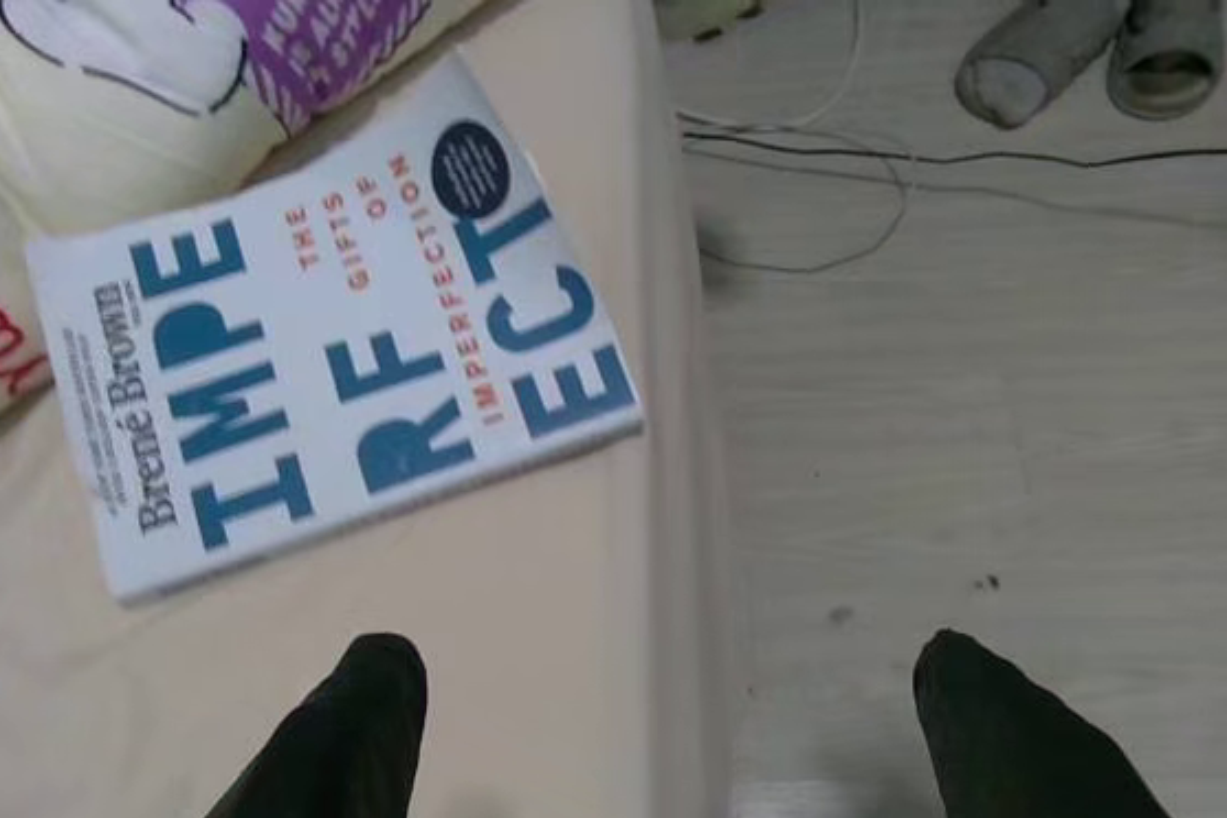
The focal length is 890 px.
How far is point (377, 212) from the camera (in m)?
0.36
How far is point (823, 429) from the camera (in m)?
0.85
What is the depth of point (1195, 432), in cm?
81.7
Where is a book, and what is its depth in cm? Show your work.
Location: (359, 339)
Endpoints: (63, 405), (565, 237)
Apparent size = √((565 − 63)² + (405 − 237)²) = 529 px
Actual size ≈ 20.0 cm
Depth = focal length × actual size / apparent size = 890 × 20.0 / 529 = 33.6 cm
